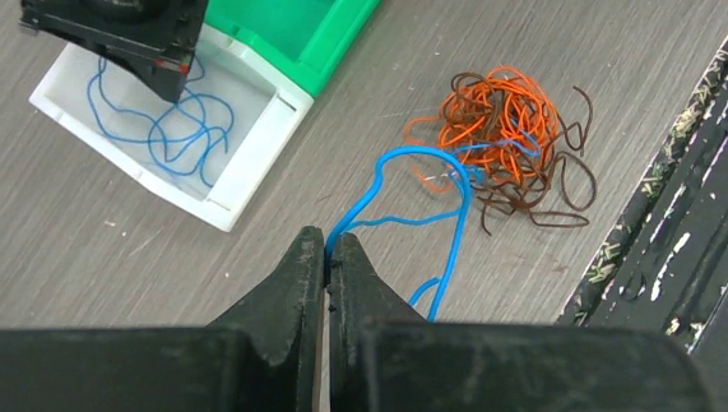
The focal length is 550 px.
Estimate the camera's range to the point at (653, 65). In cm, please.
approximately 39.9 centimeters
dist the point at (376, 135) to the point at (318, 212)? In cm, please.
approximately 7.5 centimeters
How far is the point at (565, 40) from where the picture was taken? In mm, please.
approximately 414 millimeters
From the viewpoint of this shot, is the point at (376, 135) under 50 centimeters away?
yep
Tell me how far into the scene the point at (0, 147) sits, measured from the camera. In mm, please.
approximately 497 millimeters
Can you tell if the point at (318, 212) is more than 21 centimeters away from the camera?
yep
